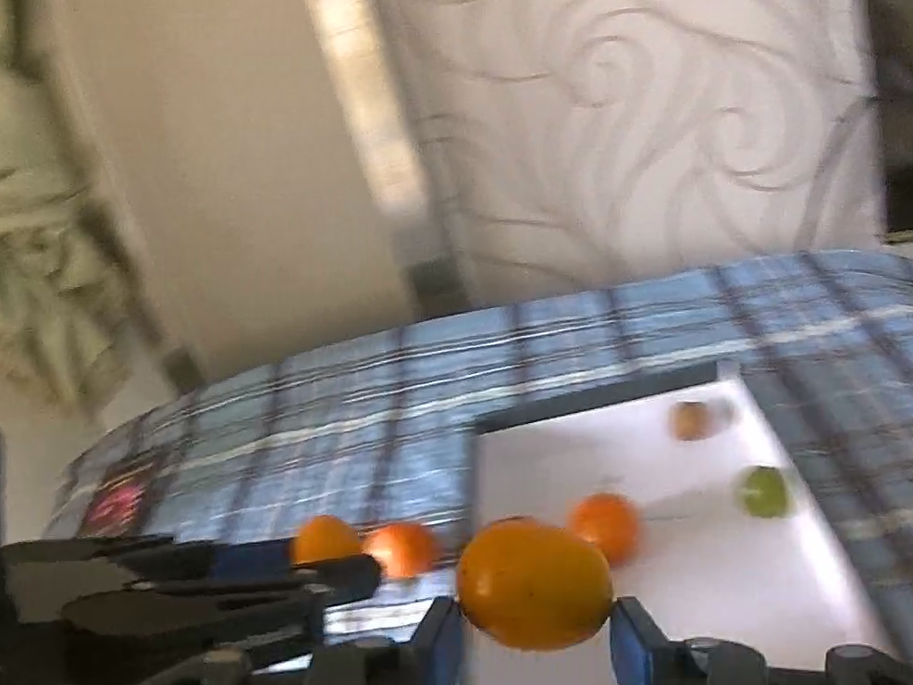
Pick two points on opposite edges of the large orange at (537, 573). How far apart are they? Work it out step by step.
Actual size ≈ 2.8 cm
Edge pixels: (514, 647), (553, 526)
Size in the image = √((553 - 514)² + (647 - 526)²) = 127 px
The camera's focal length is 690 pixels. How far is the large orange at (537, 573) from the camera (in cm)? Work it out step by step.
Distance = focal length × actual size / size in the image = 690 × 2.8 / 127 = 15.2 cm
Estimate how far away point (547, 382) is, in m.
0.539
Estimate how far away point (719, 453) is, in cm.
41.0
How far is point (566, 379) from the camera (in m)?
0.536
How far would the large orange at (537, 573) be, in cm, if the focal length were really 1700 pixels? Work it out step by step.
Distance = focal length × actual size / size in the image = 1700 × 2.8 / 127 = 37.5 cm
